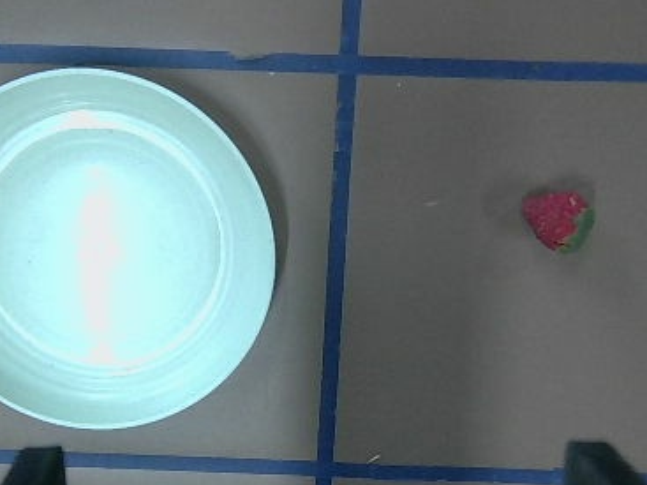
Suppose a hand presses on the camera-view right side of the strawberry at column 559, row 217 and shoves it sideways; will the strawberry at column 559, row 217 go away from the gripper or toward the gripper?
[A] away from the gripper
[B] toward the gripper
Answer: B
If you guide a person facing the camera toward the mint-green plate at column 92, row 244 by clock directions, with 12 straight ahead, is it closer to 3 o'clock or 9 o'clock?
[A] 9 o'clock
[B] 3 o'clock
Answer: B
